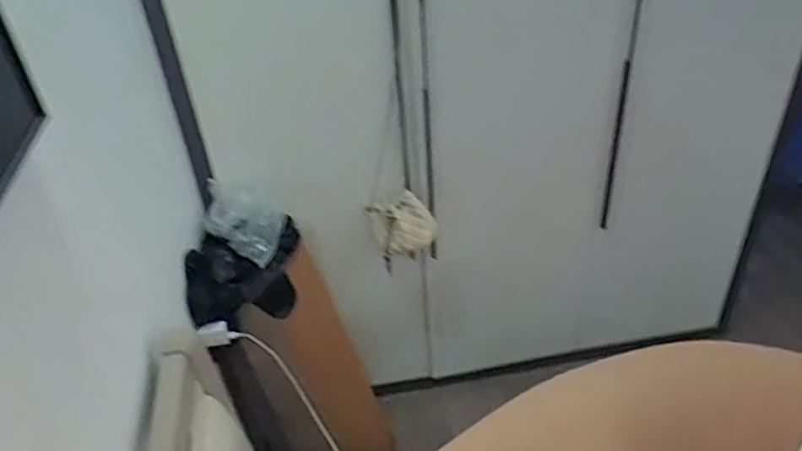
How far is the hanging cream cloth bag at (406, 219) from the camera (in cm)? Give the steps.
Edge pixels: (387, 201), (413, 258)
True size ≈ 16.5 cm
Apparent size = √((413 - 387)² + (258 - 201)²) = 63 px
Focal length ≈ 660 px
Distance from the camera = focal length × true size / apparent size = 660 × 16.5 / 63 = 172.9 cm
